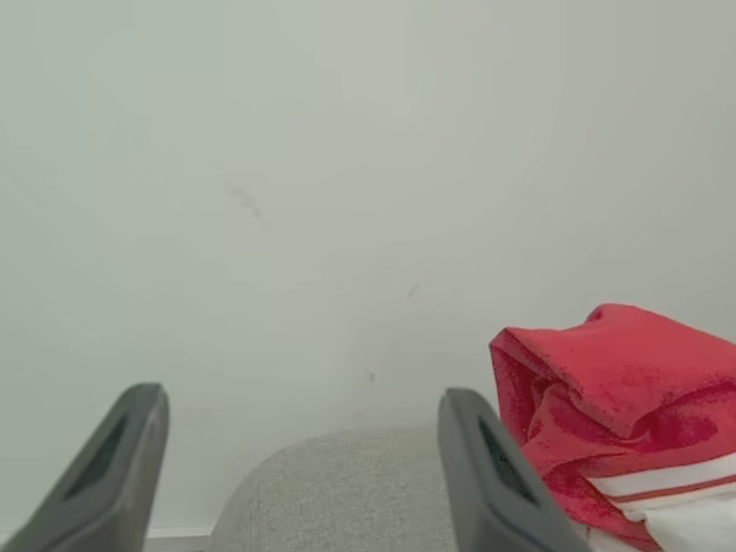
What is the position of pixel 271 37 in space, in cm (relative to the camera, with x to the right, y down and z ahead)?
(-8.0, -19.0, 57.4)

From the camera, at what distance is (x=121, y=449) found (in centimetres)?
8.9

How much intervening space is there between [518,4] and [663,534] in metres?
0.455

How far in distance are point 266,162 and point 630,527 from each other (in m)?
0.422

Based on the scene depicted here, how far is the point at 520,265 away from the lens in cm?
68.1

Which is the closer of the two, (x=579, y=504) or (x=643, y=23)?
(x=579, y=504)

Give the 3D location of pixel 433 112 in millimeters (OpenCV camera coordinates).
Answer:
(53, -138, 617)

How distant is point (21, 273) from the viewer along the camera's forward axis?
59.5 cm

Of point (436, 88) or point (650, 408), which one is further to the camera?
point (436, 88)

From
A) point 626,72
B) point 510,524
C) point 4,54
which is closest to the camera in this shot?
point 510,524

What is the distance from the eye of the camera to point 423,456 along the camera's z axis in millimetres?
405

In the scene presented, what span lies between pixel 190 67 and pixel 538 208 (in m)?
0.332

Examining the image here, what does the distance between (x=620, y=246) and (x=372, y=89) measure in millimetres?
285

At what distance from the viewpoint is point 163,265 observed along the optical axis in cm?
61.7

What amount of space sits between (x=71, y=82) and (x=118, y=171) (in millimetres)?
77

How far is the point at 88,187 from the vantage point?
583 millimetres

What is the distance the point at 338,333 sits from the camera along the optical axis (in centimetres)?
67.0

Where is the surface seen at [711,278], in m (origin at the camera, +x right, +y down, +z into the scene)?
(0.341, 0.004, 0.721)

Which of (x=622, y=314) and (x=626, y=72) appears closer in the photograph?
(x=622, y=314)

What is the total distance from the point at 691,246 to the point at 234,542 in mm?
539

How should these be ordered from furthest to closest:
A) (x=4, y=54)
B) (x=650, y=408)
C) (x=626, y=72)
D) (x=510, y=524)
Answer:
(x=626, y=72), (x=4, y=54), (x=650, y=408), (x=510, y=524)

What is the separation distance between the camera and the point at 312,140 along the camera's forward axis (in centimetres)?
60.6

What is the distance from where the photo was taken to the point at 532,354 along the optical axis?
12.68 inches
